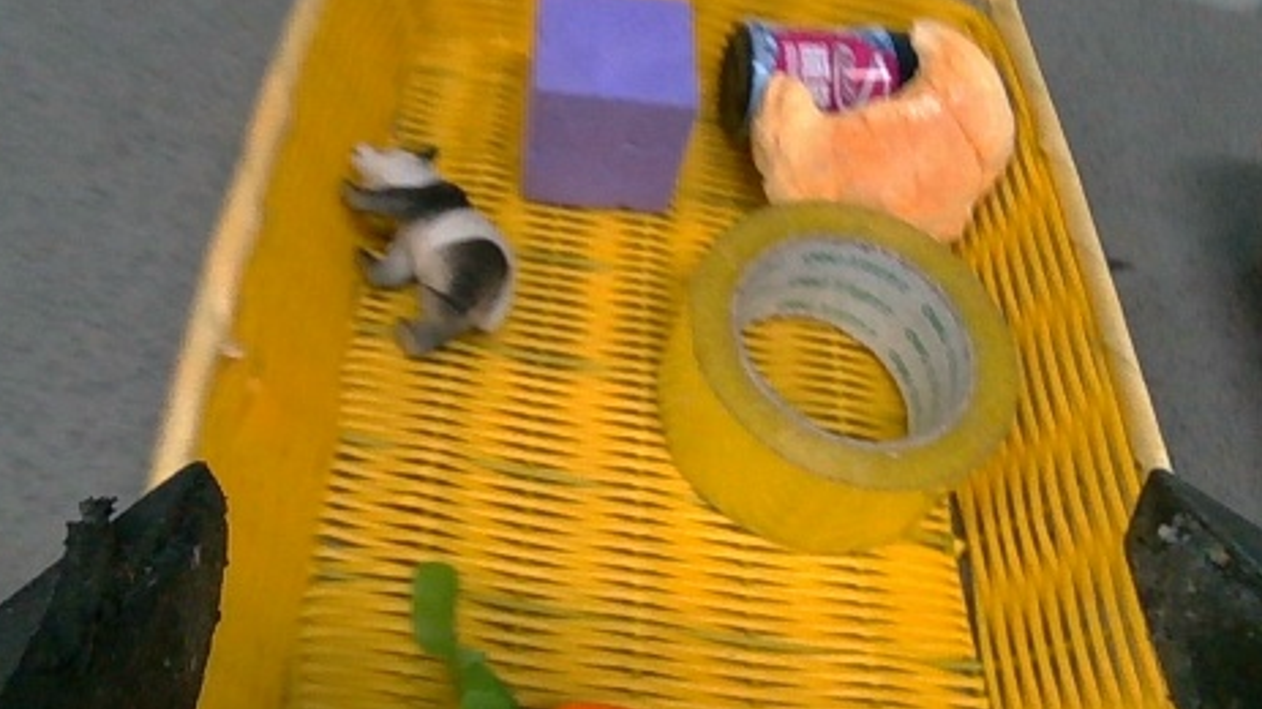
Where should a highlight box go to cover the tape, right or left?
Right

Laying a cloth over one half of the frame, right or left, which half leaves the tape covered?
Right

